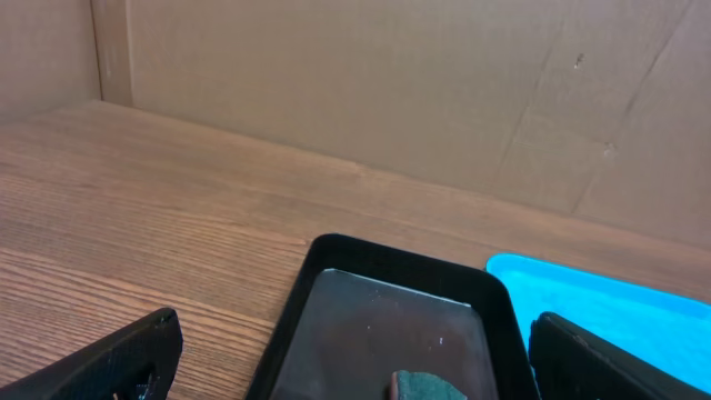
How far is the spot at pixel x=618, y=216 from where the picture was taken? 0.604 metres.
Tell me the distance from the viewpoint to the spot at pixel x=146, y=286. Looks like 0.309 metres.
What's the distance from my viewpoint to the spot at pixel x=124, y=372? Roughly 0.073 metres from the viewpoint.
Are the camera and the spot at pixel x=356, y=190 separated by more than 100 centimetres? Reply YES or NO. NO.
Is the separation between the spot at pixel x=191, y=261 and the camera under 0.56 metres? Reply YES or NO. YES.
